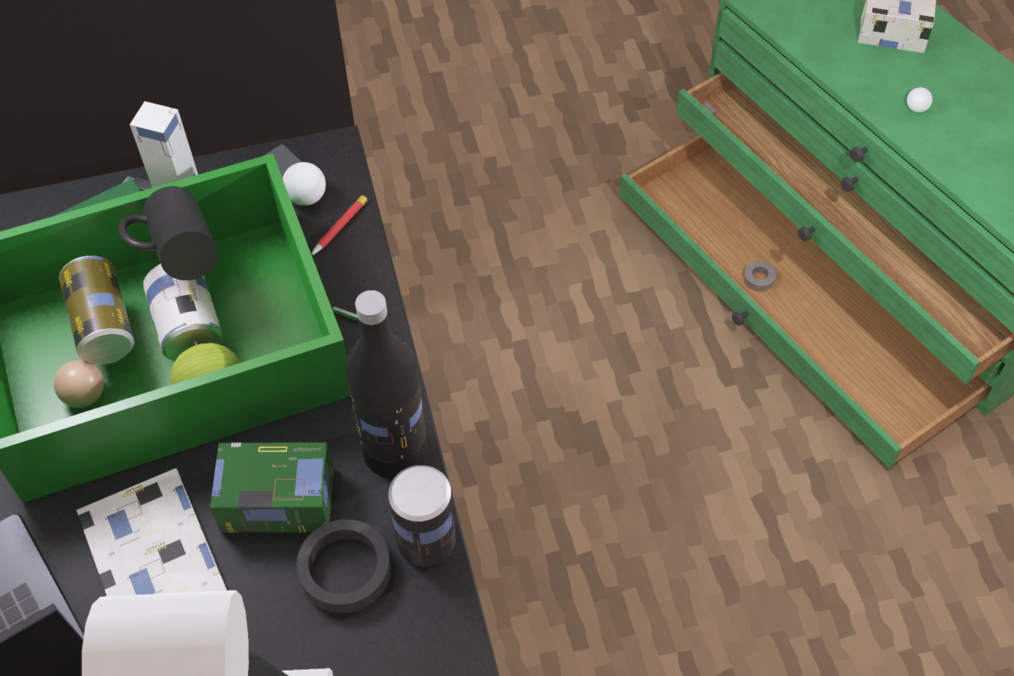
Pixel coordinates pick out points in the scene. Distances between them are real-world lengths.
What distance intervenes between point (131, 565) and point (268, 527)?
15.4 cm

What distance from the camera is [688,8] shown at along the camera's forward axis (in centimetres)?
311.5

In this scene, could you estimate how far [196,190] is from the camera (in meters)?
1.67

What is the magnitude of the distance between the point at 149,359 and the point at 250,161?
0.901 ft

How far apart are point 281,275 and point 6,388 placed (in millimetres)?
358

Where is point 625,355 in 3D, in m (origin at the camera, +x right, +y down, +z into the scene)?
(0.228, 0.033, 2.590)

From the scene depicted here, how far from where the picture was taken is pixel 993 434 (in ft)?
8.15

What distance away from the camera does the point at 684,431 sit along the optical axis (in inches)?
98.23

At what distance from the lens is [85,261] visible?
1618 mm

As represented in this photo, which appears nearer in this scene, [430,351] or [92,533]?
[92,533]

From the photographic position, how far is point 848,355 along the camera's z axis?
8.408ft

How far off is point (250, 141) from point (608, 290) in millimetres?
848

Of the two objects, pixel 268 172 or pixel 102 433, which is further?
pixel 268 172

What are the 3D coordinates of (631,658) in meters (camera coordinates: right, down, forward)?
(0.209, 0.536, 2.256)

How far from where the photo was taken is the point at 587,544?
237.2 cm

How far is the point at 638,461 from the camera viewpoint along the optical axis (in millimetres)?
2462

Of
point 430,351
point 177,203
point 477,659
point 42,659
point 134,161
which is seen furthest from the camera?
point 430,351

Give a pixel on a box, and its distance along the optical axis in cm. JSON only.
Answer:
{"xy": [162, 144], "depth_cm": 164.0}
